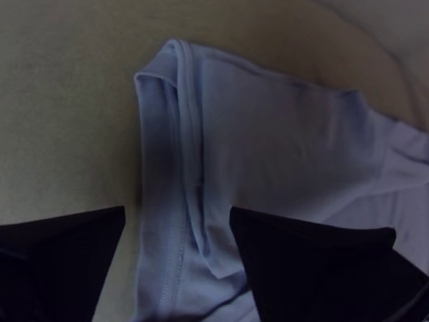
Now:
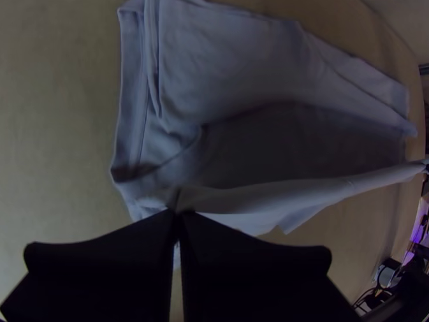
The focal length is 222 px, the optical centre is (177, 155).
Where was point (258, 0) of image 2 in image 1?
[305, 65]
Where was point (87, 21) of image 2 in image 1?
[85, 95]
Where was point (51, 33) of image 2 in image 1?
[33, 108]
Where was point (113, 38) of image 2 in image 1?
[124, 125]
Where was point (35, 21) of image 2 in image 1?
[14, 87]
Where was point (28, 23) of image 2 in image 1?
[5, 89]
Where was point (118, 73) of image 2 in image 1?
[134, 184]
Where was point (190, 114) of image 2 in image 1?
hidden
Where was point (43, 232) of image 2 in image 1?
out of view
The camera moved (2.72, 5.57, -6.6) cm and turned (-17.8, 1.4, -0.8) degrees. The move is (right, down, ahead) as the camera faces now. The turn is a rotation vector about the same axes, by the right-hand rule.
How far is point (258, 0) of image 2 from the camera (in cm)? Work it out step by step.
Same point in image 1: (305, 65)
Lens distortion: too large to triangulate
Depth by eye ~ 22.4 cm
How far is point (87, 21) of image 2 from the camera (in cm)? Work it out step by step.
Same point in image 1: (85, 95)
Lens distortion: too large to triangulate
Depth by eye ~ 18.6 cm
